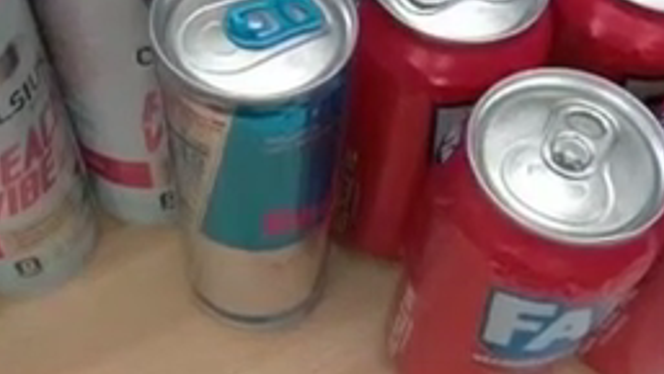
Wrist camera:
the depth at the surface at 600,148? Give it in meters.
0.217
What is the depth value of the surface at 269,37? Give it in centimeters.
21.5
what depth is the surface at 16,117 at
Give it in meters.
0.243
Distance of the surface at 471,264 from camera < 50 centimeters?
Yes.
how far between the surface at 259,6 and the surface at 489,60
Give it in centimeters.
6.5
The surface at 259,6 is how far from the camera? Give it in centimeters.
22.0
